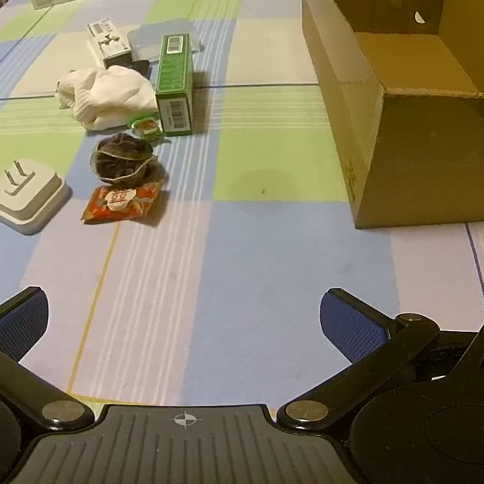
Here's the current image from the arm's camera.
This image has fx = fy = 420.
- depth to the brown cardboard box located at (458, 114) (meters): 0.22
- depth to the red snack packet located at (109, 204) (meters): 0.34
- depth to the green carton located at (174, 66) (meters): 0.40
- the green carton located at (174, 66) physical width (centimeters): 3
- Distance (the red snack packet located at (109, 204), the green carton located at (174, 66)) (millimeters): 158
